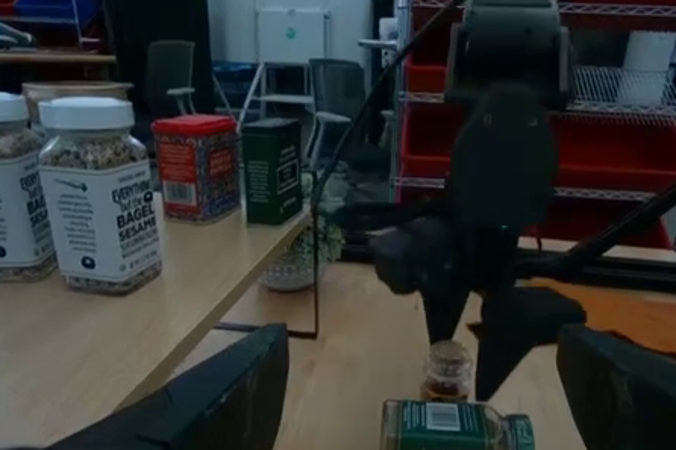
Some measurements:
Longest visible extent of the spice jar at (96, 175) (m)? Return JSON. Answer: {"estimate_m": 0.108}
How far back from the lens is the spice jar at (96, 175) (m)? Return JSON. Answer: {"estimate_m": 0.256}
